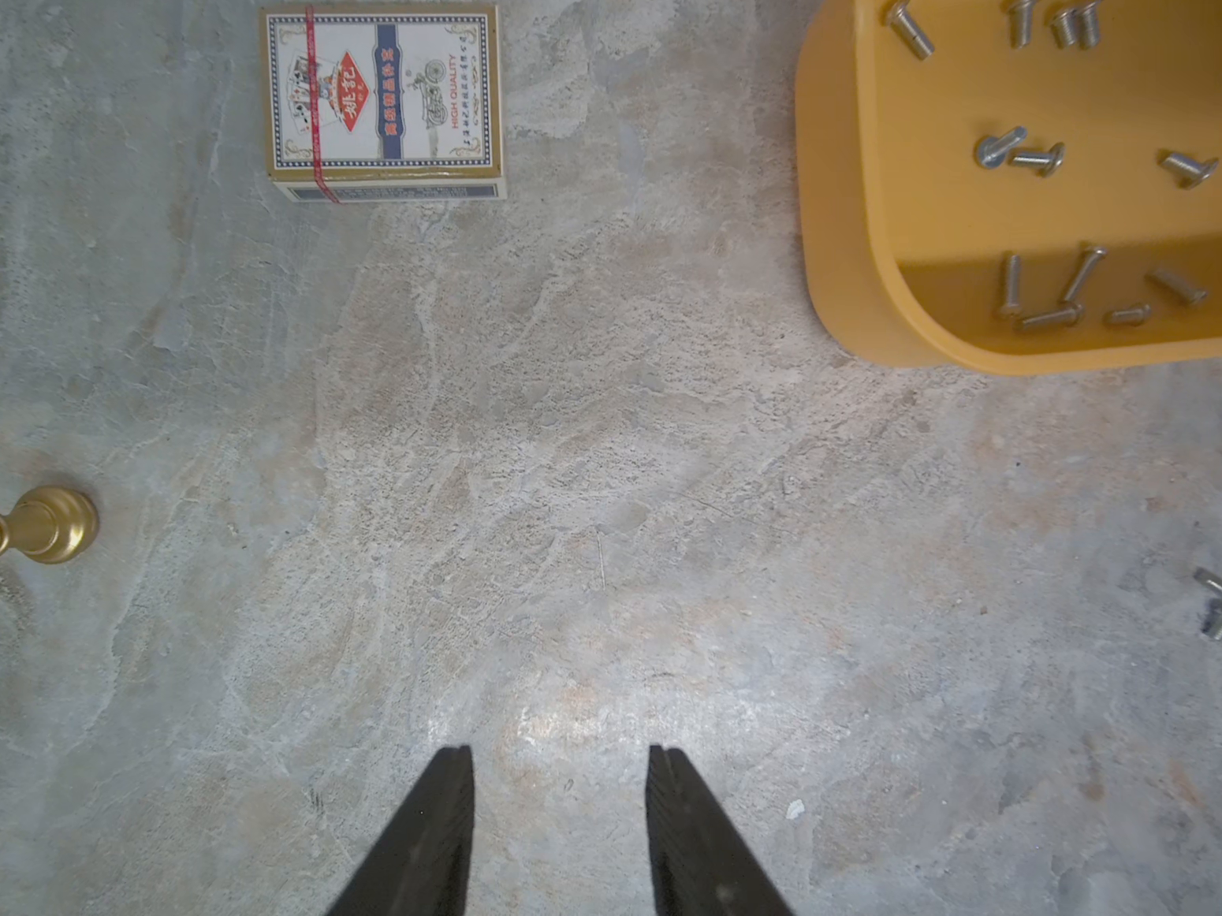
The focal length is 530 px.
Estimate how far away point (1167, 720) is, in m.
0.23
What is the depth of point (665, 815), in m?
0.08
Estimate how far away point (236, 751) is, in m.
0.22
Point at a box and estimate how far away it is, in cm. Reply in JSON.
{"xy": [407, 63], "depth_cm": 19.4}
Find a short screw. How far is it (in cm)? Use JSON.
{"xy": [896, 17], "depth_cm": 20.9}
